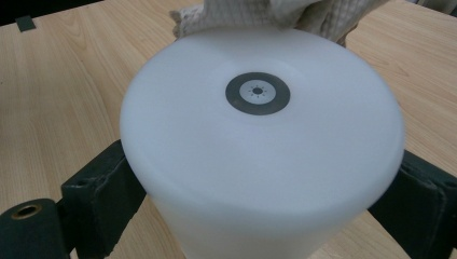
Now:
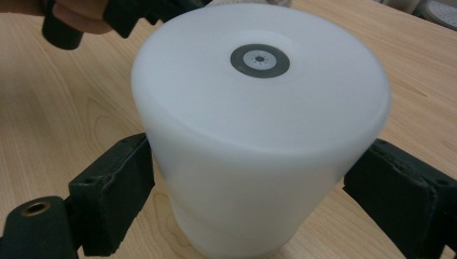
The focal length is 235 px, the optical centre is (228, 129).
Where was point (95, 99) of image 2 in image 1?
hidden
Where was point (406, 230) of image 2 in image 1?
on the gripper
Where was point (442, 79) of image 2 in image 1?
out of view
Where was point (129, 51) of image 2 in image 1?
hidden
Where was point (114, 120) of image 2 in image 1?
hidden
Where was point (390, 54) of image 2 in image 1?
[437, 64]
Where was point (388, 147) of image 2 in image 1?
on the gripper
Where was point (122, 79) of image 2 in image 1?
hidden
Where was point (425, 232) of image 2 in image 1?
on the gripper
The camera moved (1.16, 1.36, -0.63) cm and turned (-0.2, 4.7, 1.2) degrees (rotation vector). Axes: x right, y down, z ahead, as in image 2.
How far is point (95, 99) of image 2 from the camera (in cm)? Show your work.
In image 1: hidden, so can't triangulate
Estimated depth: about 22.9 cm
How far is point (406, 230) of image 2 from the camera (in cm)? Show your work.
In image 1: it moves with the camera, so can't triangulate
Estimated depth: about 6.8 cm
